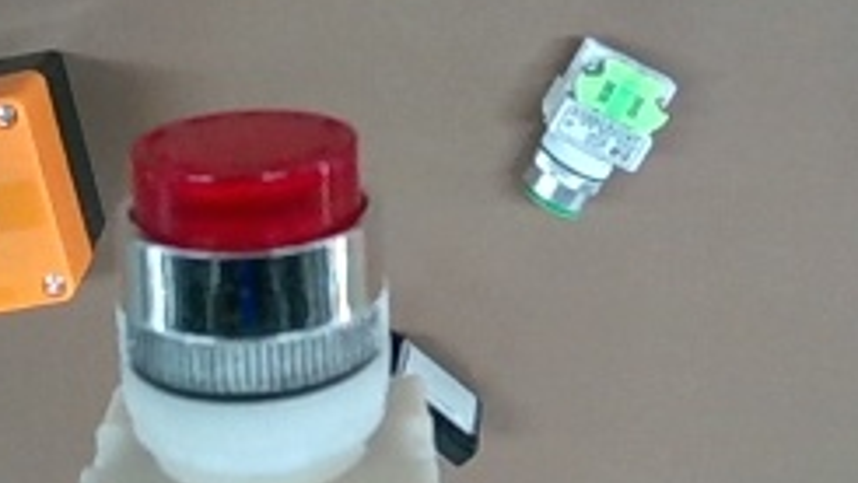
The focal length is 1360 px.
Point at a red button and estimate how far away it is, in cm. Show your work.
Pixel: (250, 176)
Endpoints: (136, 189), (359, 173)
Span in pixels = √((359 − 136)² + (189 − 173)²) = 224 px
Physical span ≈ 2.2 cm
Depth = focal length × physical span ÷ span in pixels = 1360 × 2.2 ÷ 224 = 13.4 cm
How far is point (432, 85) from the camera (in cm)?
51.9
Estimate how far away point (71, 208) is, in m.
0.488
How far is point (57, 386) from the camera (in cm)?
55.6
